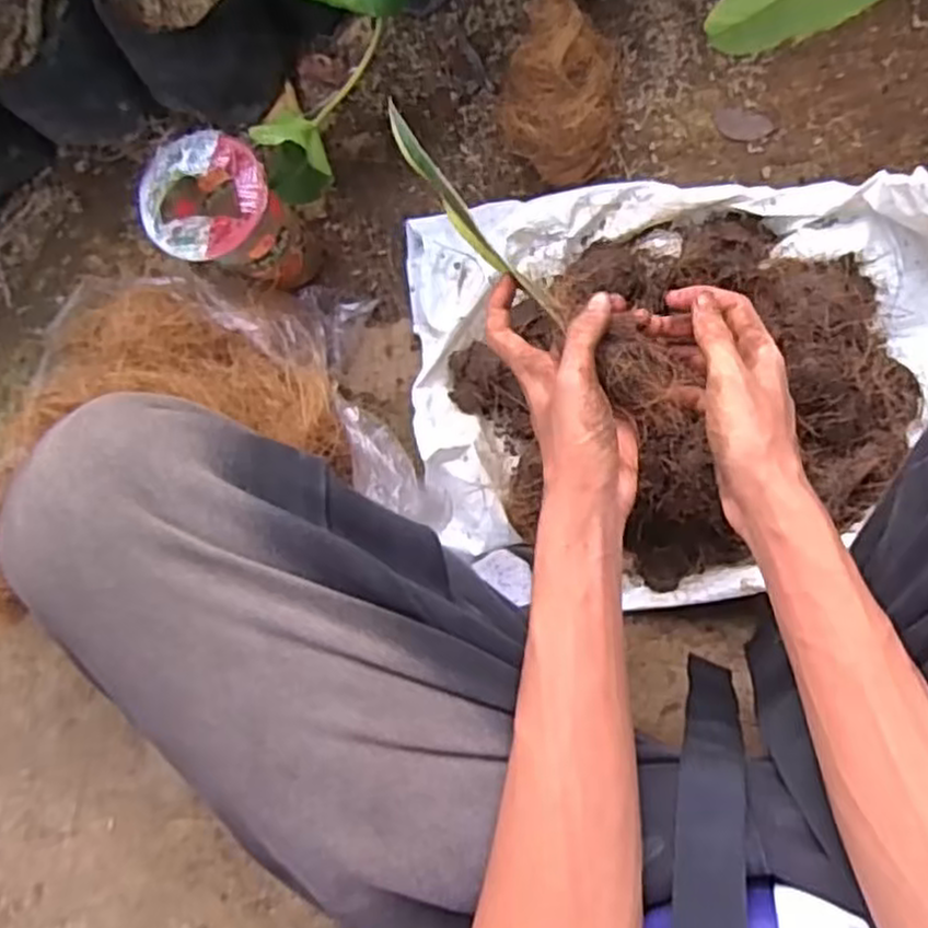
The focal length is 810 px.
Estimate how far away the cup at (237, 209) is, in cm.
64.6
